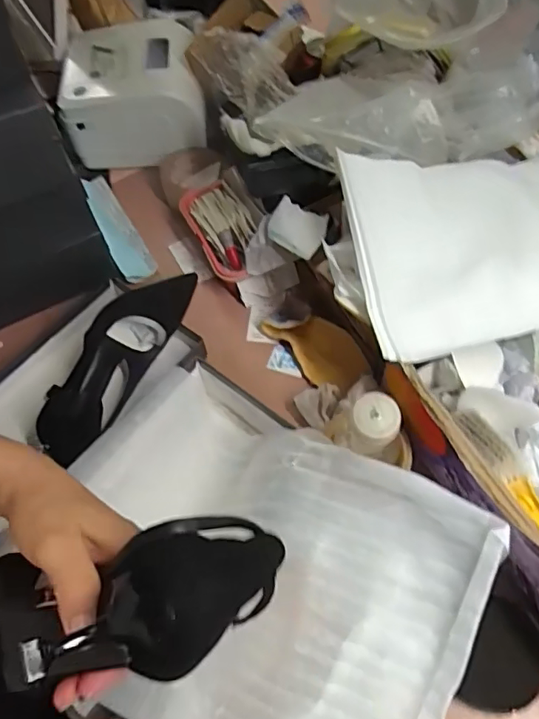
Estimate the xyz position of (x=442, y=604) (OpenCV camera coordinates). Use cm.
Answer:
(13.7, 19.4, 44.0)

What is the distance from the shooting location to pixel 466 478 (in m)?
0.52

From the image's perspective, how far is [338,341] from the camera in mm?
671

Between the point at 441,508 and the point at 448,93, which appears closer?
the point at 441,508

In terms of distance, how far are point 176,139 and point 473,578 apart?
66.5 cm

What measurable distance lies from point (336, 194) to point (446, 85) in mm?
187

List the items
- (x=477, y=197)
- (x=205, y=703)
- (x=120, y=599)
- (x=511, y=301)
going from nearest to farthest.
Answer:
(x=120, y=599), (x=205, y=703), (x=511, y=301), (x=477, y=197)

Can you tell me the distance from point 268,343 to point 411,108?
1.045ft

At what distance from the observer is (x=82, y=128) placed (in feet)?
2.48

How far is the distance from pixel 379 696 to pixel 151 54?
80.0 cm

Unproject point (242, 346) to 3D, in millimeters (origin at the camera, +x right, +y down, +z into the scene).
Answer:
(-33, -17, 697)

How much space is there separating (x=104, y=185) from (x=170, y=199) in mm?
99

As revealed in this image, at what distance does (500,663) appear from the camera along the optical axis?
580mm

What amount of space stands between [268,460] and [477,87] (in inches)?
19.00

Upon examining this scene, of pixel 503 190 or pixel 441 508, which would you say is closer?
pixel 441 508

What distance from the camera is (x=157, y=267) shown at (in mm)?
757

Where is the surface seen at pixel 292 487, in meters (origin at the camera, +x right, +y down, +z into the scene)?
(0.020, 0.112, 0.491)

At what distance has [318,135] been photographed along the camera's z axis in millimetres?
620

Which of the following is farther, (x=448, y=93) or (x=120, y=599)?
(x=448, y=93)

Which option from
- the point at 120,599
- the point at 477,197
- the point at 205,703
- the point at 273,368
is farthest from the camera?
the point at 273,368

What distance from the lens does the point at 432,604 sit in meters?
0.44

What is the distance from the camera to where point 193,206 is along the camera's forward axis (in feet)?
2.42

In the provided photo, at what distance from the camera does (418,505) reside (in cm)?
46.5
